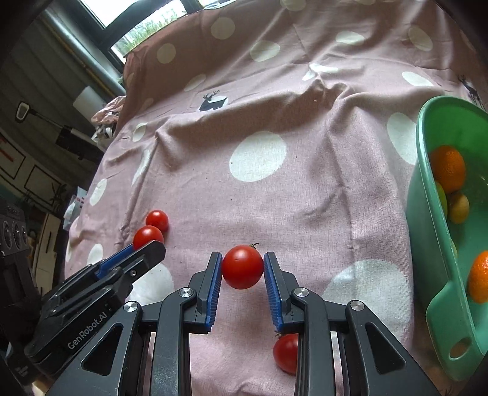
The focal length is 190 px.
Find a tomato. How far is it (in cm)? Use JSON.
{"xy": [243, 266], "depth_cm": 11.2}
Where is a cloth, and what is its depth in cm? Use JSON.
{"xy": [267, 121], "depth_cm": 21.2}
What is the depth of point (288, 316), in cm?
6.9
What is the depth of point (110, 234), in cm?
25.9
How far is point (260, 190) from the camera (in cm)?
18.6
